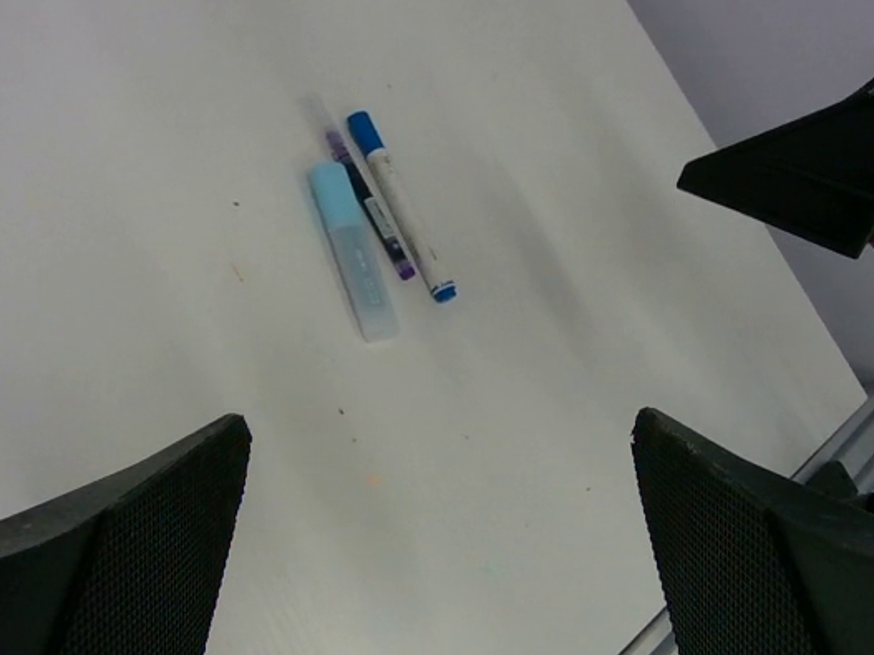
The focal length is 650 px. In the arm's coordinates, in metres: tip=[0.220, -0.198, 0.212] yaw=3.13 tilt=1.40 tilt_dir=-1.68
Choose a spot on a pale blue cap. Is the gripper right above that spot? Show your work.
Pale blue cap: at (337, 201)
Where the gripper would land: (227, 560)
Offset right in the image ≈ 0.029 m
Offset up in the image ≈ 0.212 m
Image right, in the arm's axes = (cos(yaw), sin(yaw)) = (cos(3.13), sin(3.13)) = (-1.000, 0.012)
Image up, in the arm's axes = (-sin(yaw), cos(yaw)) = (-0.012, -1.000)
Move = offset right · image right + offset up · image up = 0.029 · (-1.000, 0.012) + 0.212 · (-0.012, -1.000) = (-0.032, -0.212) m
Target = tip + move = (0.220, -0.198) + (-0.032, -0.212) = (0.188, -0.410) m
Distance to move = √((-0.032)² + (-0.212)²) = 0.214 m
Lined up (within 0.02 m)? 0.214 ≥ 0.02, so no
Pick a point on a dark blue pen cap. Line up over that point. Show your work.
Dark blue pen cap: at (362, 130)
Where the gripper would land: (227, 560)
Offset right in the image ≈ 0.042 m
Offset up in the image ≈ 0.283 m
Image right, in the arm's axes = (cos(yaw), sin(yaw)) = (cos(3.13), sin(3.13)) = (-1.000, 0.012)
Image up, in the arm's axes = (-sin(yaw), cos(yaw)) = (-0.012, -1.000)
Move = offset right · image right + offset up · image up = 0.042 · (-1.000, 0.012) + 0.283 · (-0.012, -1.000) = (-0.045, -0.282) m
Target = tip + move = (0.220, -0.198) + (-0.045, -0.282) = (0.175, -0.480) m
Distance to move = √((-0.045)² + (-0.282)²) = 0.286 m
Lined up to begin with (within 0.02 m)? 0.286 ≥ 0.02, so no
